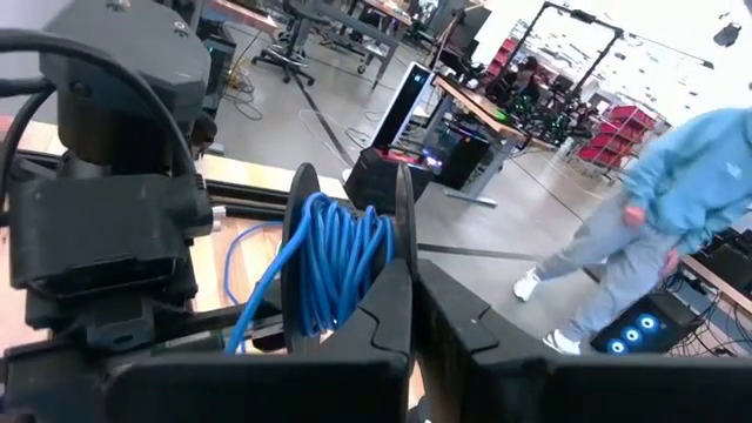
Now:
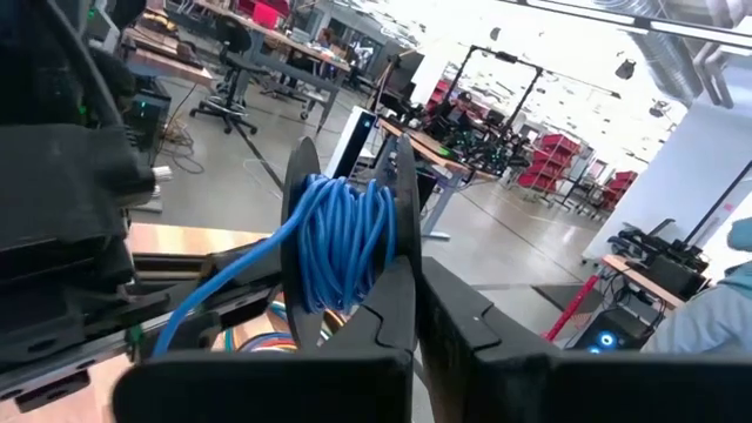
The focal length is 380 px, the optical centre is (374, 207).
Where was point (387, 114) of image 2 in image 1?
[445, 72]
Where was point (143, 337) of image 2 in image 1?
moved
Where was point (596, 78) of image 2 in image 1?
[687, 44]
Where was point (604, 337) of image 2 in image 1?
[645, 320]
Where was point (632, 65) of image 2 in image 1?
[737, 30]
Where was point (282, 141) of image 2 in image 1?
[338, 93]
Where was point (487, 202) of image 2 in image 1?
[541, 173]
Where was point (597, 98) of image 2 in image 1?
[686, 67]
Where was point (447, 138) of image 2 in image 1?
[507, 102]
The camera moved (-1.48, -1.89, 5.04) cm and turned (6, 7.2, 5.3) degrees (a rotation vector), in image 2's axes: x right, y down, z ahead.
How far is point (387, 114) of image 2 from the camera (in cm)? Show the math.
In image 1: (445, 72)
Lens distortion: small
With the camera's turn undone = (445, 72) rotated by (-6, -7.2, -5.3) degrees = (385, 113)
Disparity in x = 385 − 387 = -2 px, too small to triangulate
Estimated depth ≈ 364.9 cm
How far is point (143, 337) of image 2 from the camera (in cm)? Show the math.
In image 1: it moved, so can't triangulate
Estimated depth ≈ 14.7 cm
